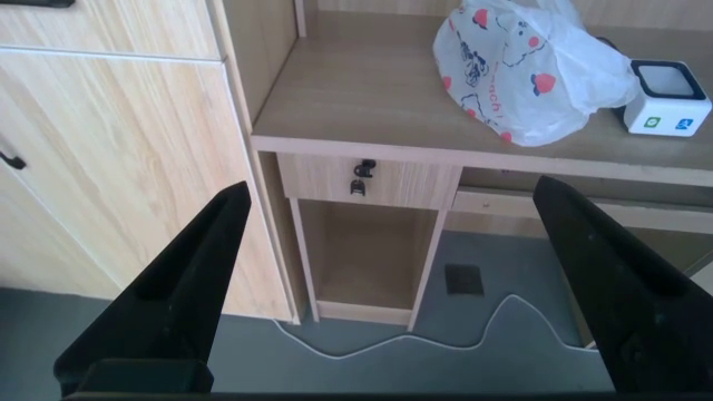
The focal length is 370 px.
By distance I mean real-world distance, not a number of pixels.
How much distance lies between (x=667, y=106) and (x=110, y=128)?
2.618 ft

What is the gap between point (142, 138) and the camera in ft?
1.793

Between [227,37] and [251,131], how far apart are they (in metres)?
0.135

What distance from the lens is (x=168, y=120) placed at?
0.517 m

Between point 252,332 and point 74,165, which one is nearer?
point 74,165

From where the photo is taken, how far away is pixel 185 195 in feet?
2.075

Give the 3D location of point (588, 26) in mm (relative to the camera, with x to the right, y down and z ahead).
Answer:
(504, -410, 784)

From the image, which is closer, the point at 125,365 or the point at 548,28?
the point at 125,365

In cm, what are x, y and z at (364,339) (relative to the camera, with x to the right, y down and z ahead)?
(2.4, 34.5, 101.2)

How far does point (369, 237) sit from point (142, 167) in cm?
63.6

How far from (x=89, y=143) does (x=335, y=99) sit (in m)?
0.389

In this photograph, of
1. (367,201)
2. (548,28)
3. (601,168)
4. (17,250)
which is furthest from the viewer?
(17,250)

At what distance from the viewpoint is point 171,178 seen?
0.605m

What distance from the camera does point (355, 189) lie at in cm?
57.6

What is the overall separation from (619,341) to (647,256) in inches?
0.84

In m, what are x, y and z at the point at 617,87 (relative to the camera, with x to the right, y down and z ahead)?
(0.296, -0.144, 0.410)

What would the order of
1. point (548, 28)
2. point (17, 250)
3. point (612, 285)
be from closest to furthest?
point (612, 285), point (548, 28), point (17, 250)

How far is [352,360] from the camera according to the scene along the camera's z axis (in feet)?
3.215

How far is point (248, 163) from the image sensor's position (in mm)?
561

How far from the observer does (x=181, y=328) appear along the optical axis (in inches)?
3.25

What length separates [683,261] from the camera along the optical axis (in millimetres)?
715

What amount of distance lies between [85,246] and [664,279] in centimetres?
97.4

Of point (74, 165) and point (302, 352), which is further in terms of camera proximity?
point (302, 352)
